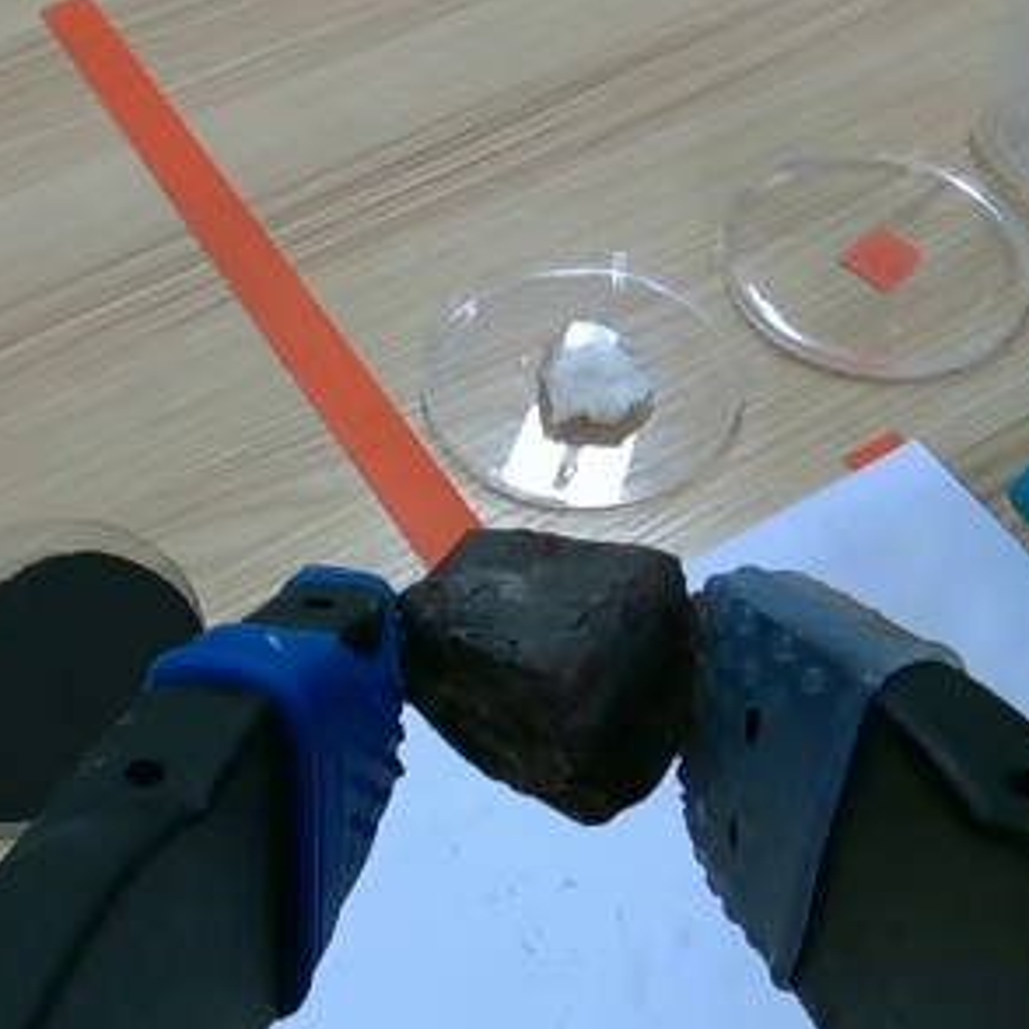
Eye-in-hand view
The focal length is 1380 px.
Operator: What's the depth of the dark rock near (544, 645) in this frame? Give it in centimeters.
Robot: 14 centimeters
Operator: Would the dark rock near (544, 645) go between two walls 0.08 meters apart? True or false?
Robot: true
